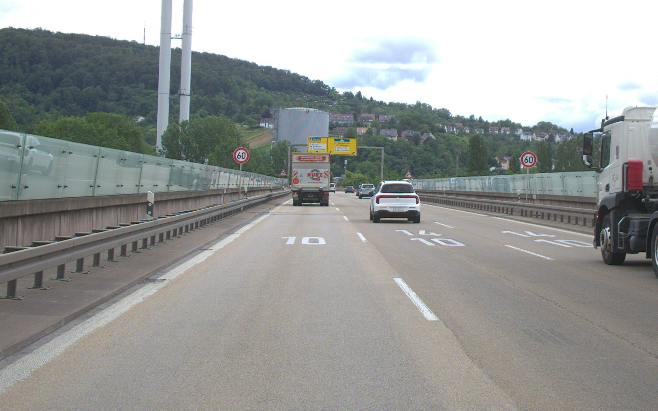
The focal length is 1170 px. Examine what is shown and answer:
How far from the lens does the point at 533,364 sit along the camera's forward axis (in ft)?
33.4

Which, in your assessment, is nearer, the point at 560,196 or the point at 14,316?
the point at 14,316

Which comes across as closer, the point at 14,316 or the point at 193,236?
the point at 14,316

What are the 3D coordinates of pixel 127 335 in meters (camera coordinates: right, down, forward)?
(-1.99, 1.33, 11.72)

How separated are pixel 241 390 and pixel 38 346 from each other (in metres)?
2.87

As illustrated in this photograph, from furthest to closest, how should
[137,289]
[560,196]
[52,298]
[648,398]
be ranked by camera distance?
[560,196]
[137,289]
[52,298]
[648,398]

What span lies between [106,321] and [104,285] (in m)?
3.36

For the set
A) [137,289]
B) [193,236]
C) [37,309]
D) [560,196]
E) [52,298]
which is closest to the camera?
[37,309]

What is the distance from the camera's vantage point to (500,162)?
2149 inches

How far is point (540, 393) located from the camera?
8667 mm

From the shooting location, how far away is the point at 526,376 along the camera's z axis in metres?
9.44

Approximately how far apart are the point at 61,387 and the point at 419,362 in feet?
10.3

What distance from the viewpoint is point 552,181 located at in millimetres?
55516

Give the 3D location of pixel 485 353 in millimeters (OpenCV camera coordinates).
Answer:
(1445, 1385, 10721)

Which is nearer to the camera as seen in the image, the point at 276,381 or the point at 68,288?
the point at 276,381

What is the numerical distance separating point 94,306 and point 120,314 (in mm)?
349

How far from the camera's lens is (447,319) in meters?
13.4

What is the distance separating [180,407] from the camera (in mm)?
7951

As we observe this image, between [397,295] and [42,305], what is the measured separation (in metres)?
5.07

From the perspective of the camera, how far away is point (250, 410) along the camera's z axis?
26.0ft

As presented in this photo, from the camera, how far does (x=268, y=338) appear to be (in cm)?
1166

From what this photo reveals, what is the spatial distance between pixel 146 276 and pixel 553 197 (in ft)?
129

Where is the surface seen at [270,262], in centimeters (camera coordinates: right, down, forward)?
(-109, 120, 2297)
